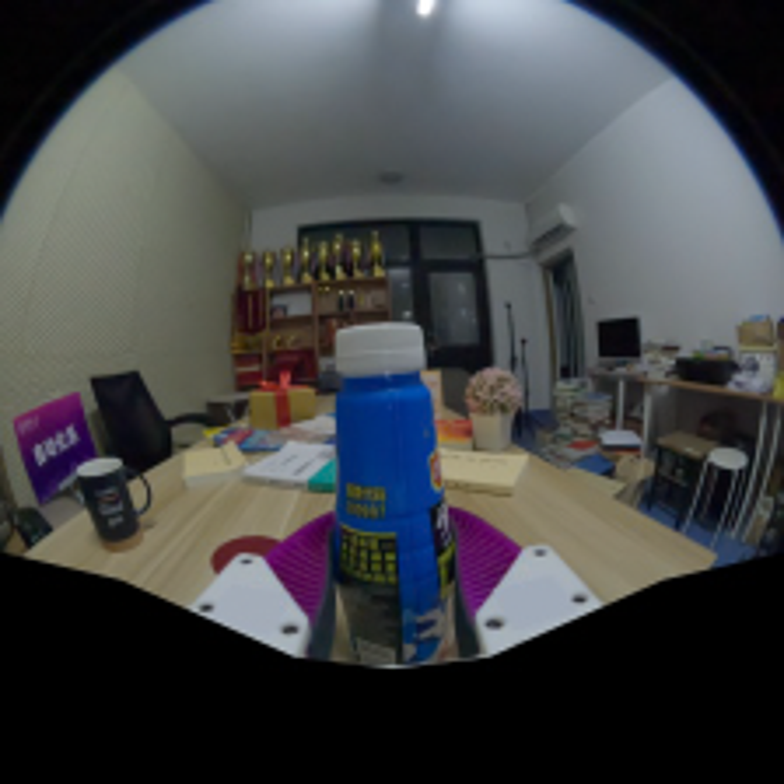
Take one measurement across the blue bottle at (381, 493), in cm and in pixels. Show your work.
True size ≈ 3.7 cm
Opposite edges: (337, 493), (442, 493)
Size in the image = 442 − 337 = 105 px
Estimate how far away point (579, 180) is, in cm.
203.4
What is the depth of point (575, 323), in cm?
303.7
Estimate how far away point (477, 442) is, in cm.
61.2
